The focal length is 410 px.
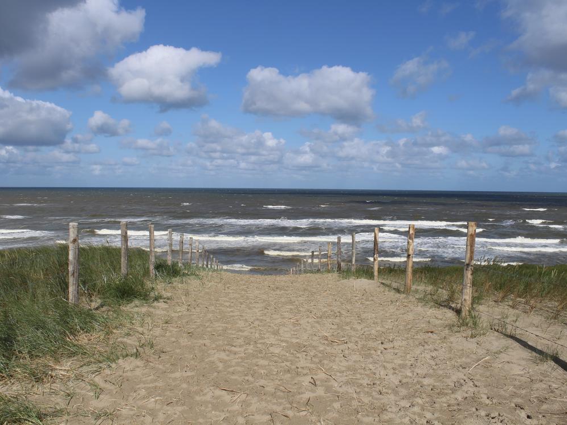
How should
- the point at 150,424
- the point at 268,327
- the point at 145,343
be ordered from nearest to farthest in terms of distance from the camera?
the point at 150,424 → the point at 145,343 → the point at 268,327

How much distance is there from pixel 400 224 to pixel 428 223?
430 cm

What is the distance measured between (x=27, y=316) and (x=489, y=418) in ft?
19.9

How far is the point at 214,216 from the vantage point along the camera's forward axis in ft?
177

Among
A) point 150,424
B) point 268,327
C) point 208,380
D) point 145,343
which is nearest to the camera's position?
point 150,424

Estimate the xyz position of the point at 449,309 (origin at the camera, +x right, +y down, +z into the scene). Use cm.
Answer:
(336, 197, 820)

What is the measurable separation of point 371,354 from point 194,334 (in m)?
2.80

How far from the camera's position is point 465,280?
7582mm

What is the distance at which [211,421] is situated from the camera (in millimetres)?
4126

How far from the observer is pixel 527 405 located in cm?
448

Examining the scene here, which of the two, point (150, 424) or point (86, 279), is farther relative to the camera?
point (86, 279)

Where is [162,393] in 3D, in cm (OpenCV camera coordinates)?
(-137, 206, 460)

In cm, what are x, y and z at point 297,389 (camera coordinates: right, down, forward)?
(16, 211, 482)

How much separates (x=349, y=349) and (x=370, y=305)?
2.93 meters

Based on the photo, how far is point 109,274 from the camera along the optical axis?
8892 millimetres

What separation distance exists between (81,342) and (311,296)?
5.58m

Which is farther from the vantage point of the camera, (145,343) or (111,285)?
(111,285)

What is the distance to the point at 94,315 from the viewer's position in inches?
255

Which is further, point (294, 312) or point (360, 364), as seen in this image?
point (294, 312)

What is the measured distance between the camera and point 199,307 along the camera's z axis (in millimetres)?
8282

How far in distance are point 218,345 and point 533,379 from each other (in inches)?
167

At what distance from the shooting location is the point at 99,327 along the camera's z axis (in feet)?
20.3

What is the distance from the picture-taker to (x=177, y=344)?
6.03 m
